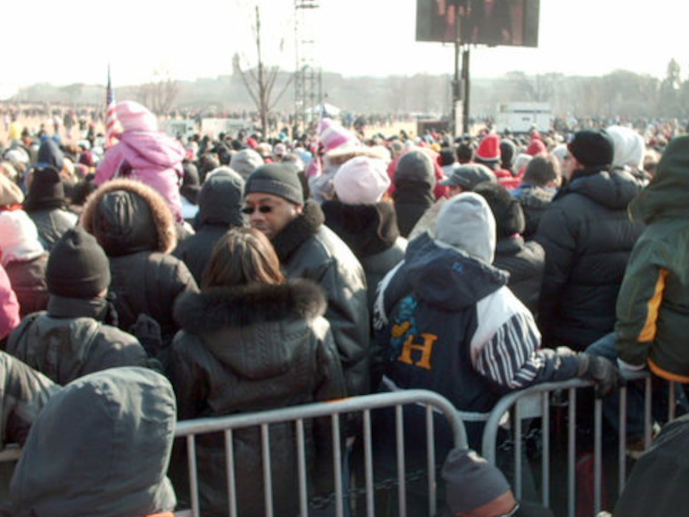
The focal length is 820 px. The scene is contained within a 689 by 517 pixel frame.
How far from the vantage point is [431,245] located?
12.1 feet

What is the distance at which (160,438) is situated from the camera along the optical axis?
232 cm

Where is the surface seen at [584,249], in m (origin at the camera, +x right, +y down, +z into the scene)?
(1.34, -0.05, 4.55)

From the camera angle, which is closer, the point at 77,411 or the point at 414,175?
the point at 77,411

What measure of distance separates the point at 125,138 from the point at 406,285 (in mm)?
3435

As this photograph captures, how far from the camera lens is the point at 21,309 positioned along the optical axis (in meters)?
4.34

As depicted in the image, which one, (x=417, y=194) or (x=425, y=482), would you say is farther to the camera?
(x=417, y=194)

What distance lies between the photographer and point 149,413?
2.31 metres

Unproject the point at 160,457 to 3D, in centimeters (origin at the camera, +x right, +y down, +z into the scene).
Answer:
(-52, 56, 234)

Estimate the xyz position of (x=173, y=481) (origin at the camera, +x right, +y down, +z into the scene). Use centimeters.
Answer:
(-74, 96, 356)

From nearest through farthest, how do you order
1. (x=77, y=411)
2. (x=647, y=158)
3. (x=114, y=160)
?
(x=77, y=411)
(x=114, y=160)
(x=647, y=158)

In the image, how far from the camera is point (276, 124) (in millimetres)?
56800

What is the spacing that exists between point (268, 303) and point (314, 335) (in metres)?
0.26

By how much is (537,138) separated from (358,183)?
27.1ft

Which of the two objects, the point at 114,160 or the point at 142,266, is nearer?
the point at 142,266

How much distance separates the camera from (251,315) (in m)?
3.25

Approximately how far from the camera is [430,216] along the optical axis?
14.8 feet

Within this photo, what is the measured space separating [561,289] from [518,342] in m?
1.26

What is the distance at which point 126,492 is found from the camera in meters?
2.28

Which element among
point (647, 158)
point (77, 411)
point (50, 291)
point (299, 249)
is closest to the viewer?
point (77, 411)

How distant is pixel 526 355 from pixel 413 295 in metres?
0.57

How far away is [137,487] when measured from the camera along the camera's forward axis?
7.52 feet

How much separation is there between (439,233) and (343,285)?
565 mm
